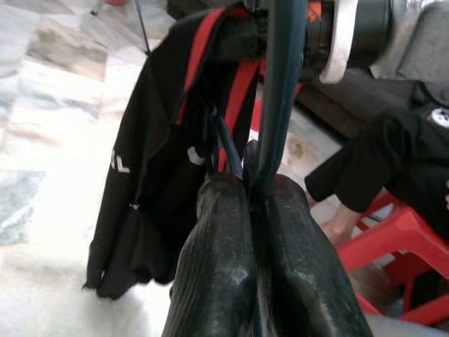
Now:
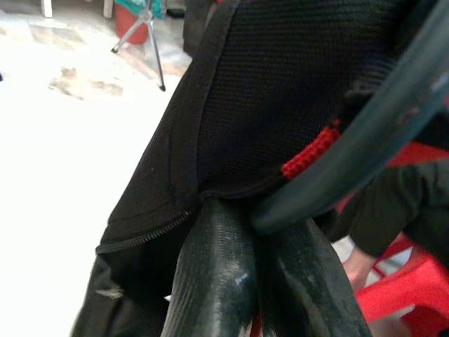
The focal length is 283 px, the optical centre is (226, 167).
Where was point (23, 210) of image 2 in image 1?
[15, 179]
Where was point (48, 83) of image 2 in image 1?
[25, 49]
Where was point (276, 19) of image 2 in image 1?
moved
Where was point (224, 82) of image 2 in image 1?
moved
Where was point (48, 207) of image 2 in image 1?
[40, 175]
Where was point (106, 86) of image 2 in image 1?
[88, 52]
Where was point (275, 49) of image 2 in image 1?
moved
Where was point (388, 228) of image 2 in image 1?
[372, 183]
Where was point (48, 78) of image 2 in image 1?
[25, 43]
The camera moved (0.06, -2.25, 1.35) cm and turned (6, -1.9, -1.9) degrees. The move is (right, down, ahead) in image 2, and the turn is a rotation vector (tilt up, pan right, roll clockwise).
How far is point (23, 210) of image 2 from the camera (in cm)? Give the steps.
In image 1: (15, 179)
Lens distortion: small
Corrected for the turn = (15, 179) rotated by (-6, 1.9, 1.9) degrees = (27, 202)
Shift in y = 202 - 210 = -8 px, too small to triangulate
Depth ≈ 77.3 cm
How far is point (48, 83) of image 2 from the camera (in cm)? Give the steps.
In image 1: (25, 49)
Lens distortion: small
Corrected for the turn = (25, 49) rotated by (-6, 1.9, 1.9) degrees = (49, 79)
Shift in y = 79 - 83 = -4 px, too small to triangulate
Depth ≈ 110.9 cm
